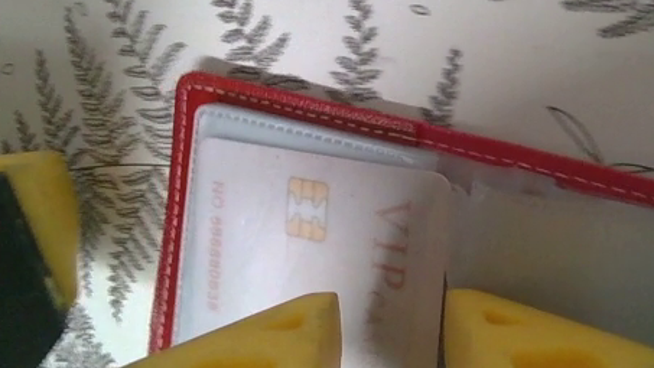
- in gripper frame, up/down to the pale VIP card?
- up: 0.2 cm
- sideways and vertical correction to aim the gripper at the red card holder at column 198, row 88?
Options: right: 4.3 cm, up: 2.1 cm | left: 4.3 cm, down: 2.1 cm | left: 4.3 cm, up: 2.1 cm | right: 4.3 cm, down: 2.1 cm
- left: 4.3 cm, up: 2.1 cm
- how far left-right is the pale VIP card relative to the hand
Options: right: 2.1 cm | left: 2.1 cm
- left: 2.1 cm
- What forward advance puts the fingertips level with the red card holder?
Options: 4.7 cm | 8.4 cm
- 4.7 cm
